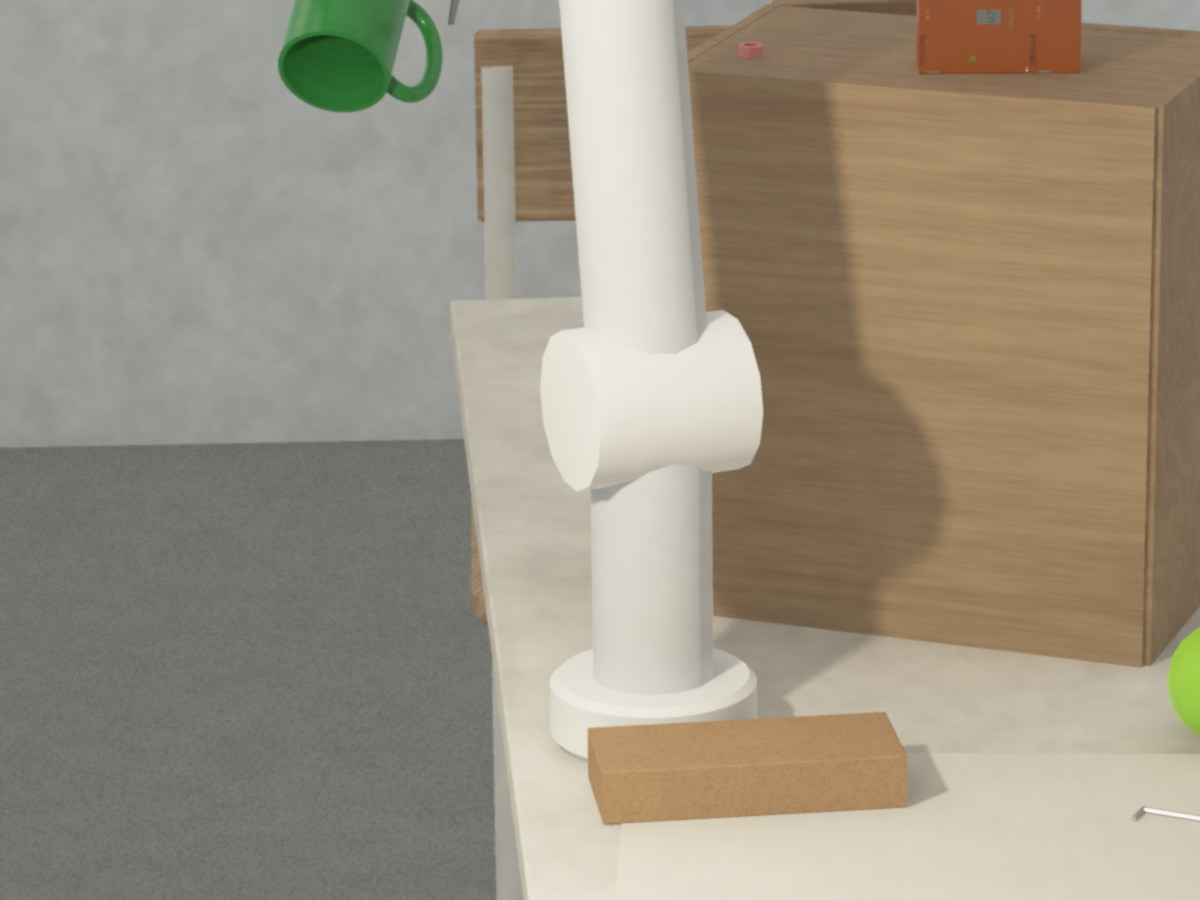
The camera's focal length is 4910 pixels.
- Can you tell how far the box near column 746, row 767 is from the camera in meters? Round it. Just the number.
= 2.5
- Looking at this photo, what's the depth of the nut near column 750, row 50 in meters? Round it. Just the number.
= 2.7
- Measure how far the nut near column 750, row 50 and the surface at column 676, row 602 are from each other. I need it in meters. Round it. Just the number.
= 0.3
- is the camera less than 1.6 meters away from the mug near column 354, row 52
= No.
